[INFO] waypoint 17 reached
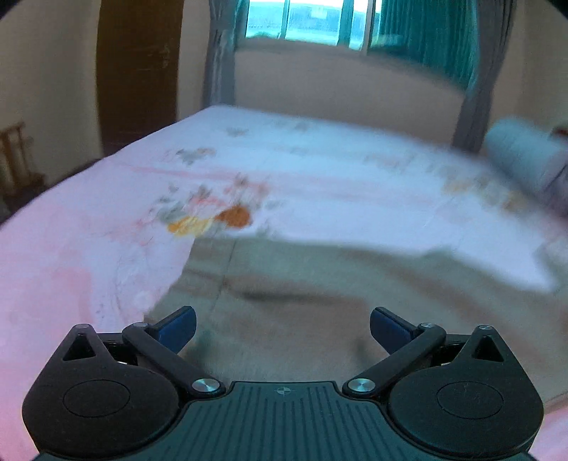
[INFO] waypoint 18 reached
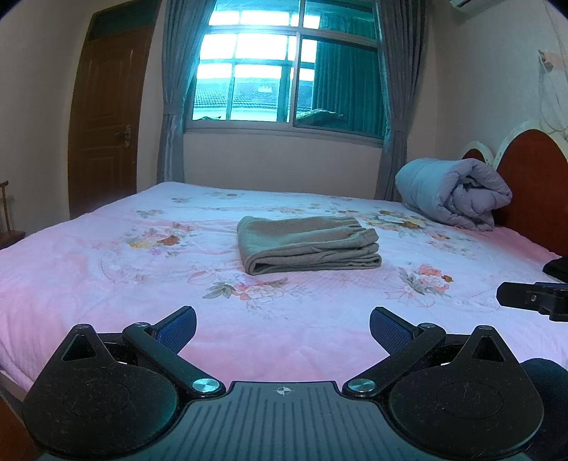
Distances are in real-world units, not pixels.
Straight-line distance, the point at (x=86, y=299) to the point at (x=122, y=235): 13 in.
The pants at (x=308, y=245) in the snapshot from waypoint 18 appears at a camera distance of 20 in.
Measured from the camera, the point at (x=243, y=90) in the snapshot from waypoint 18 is 71 in away.
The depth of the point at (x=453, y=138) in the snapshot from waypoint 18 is 63 in.
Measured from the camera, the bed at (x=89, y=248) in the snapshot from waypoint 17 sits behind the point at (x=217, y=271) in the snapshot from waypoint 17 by 2 in.
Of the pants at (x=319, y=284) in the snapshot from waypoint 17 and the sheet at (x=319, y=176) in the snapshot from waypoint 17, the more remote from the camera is the sheet.
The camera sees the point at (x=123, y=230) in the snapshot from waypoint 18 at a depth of 25 in.
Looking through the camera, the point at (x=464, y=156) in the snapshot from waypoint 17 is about 42 in away.
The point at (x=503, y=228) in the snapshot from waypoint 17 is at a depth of 17 in.
